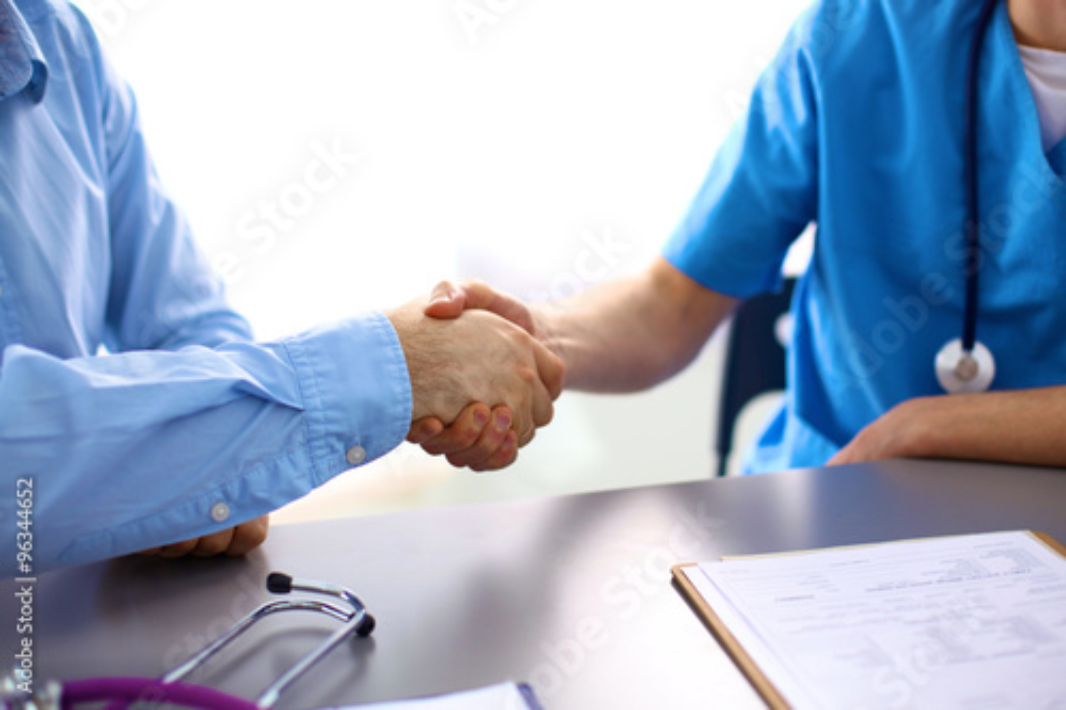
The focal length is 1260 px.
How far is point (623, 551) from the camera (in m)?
0.83
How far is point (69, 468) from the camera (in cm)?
76.5
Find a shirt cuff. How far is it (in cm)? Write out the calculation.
Position in the image: (352, 391)
Edge pixels: (348, 468), (352, 318)
Span in pixels = sqrt((352 - 348)^2 + (468 - 318)^2) = 150 px
True span: about 10.0 cm
Distance from the camera = focal length * true span / span in pixels = 1260 * 10.0 / 150 = 84.0 cm
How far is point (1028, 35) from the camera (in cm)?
105.6
